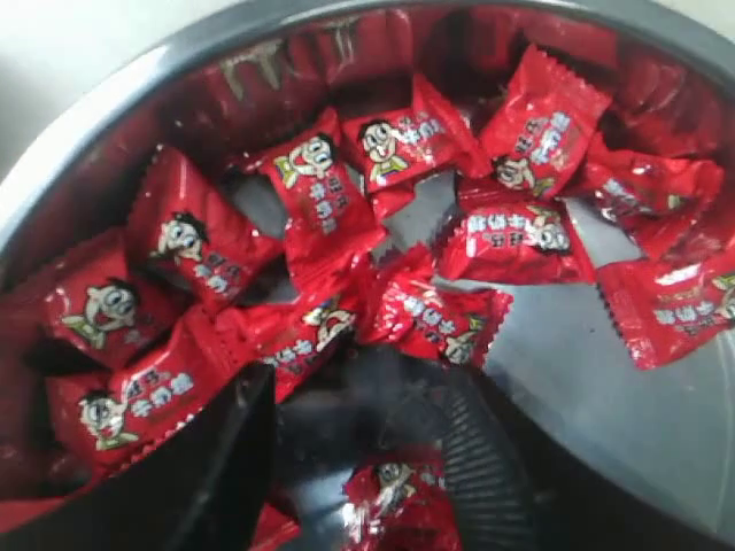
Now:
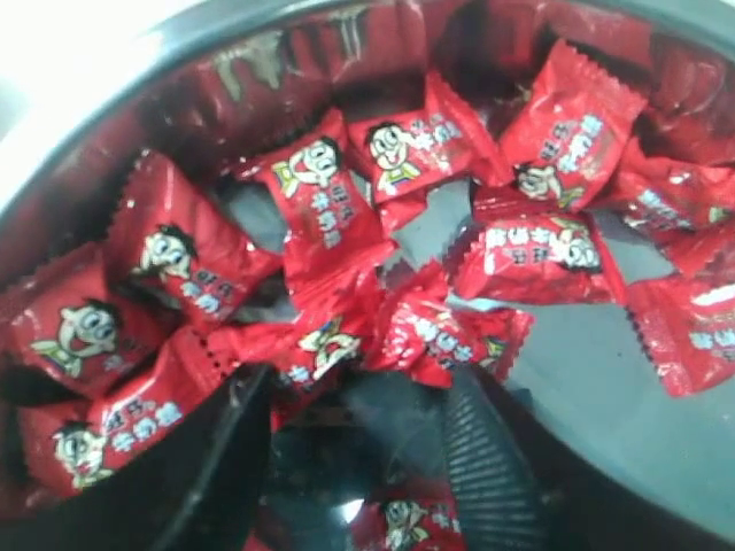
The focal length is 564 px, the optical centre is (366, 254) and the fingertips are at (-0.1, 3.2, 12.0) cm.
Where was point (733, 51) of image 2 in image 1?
[689, 54]
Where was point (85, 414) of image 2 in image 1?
[107, 384]
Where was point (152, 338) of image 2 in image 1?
[167, 315]
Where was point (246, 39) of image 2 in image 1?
[249, 47]
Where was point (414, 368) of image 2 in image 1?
[403, 341]
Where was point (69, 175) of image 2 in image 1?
[92, 169]
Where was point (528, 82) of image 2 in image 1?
[505, 82]
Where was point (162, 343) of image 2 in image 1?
[176, 320]
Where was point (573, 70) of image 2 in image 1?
[543, 72]
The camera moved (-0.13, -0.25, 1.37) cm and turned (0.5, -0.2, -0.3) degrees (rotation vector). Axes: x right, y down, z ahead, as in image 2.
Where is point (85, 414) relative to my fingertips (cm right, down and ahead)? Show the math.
In image 1: (107, 384)
Lens distortion: small
Corrected for the turn = (107, 384) rotated by (-0.5, 0.2, 0.3) degrees = (108, 388)
Disparity in y = 388 - 414 = -26 px
Pixels from centre = 388 - 254 = 134 px
Depth = (focal length · move down - pixels from centre · move ahead) / disparity = (564 · (-0.25) - 134 · 1.37) / (-26) = (-141 - 183.58) / (-26) = -324.58 / (-26) = 12.5 cm
Right of the camera = (x - centre x) · depth / focal length = (85 - 366) · 12.5 / 564 = -6.2 cm
Down from the camera = (y - centre y) · depth / focal length = (414 - 254) · 12.5 / 564 = 3.5 cm
Offset = (right, down, depth) - fingertips = (-6.2, 3.5, 12.5) - (-0.1, 3.2, 12.0) = (-6.1, 0.3, 0.5) cm
Would closing now pinch that exact spot? no
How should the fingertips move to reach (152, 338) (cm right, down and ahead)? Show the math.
In image 1: (167, 315)
Lens distortion: small
Corrected for the turn = (167, 315) rotated by (-0.5, 0.2, 0.3) degrees = (169, 319)
Disparity in y = 319 - 338 = -19 px
Pixels from centre = 319 - 254 = 65 px
Depth = (focal length · move down - pixels from centre · move ahead) / disparity = (564 · (-0.25) - 65 · 1.37) / (-19) = (-141 - 89.05) / (-19) = -230.05 / (-19) = 12.1 cm
Right of the camera = (x - centre x) · depth / focal length = (152 - 366) · 12.1 / 564 = -4.6 cm
Down from the camera = (y - centre y) · depth / focal length = (338 - 254) · 12.1 / 564 = 1.8 cm
Offset = (right, down, depth) - fingertips = (-4.6, 1.8, 12.1) - (-0.1, 3.2, 12.0) = (-4.5, -1.4, 0.1) cm
Would closing now pinch that exact spot? maybe
